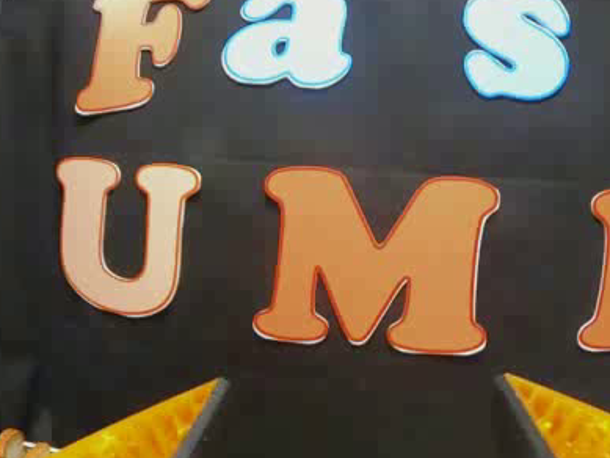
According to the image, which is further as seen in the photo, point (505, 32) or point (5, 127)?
point (5, 127)

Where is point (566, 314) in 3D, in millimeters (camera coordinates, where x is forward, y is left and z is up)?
(729, -406, -166)

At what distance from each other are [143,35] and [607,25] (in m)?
0.862

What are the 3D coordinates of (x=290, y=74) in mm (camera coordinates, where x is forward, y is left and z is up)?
(818, 28, 292)

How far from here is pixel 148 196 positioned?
853mm

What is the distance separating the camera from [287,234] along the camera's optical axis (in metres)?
0.803

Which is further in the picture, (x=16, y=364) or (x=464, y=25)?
(x=16, y=364)

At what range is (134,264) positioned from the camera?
86.4 centimetres

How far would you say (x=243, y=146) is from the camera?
0.830 metres

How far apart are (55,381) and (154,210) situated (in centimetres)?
46.8

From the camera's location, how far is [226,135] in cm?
83.7

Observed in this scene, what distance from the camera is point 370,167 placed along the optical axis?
0.787m

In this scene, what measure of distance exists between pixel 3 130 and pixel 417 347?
35.56 inches

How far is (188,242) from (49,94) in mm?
468

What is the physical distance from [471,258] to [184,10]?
2.381 ft

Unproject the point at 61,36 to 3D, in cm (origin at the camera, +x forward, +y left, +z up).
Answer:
(91.6, 52.1, 43.5)

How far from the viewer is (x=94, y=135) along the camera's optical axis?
88.8 cm

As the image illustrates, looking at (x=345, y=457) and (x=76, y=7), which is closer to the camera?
(x=345, y=457)

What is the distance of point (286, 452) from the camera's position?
802mm

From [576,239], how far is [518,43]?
387 millimetres

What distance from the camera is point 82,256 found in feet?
2.889
